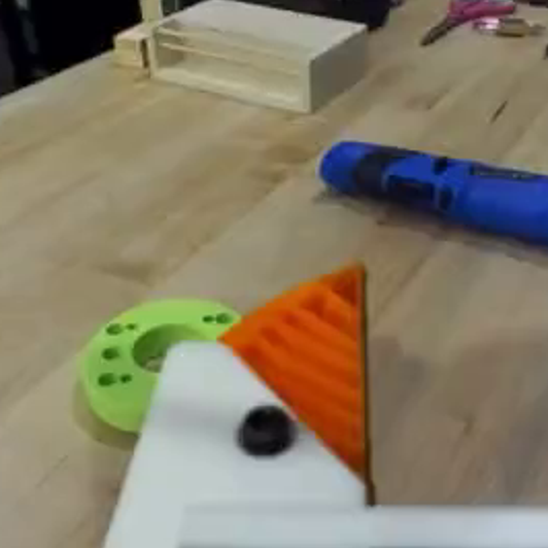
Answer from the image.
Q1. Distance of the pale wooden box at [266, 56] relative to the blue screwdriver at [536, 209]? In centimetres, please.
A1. 32.1 cm

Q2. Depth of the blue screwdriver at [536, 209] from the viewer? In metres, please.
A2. 0.483 m

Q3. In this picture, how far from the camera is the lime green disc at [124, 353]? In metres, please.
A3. 0.384 m

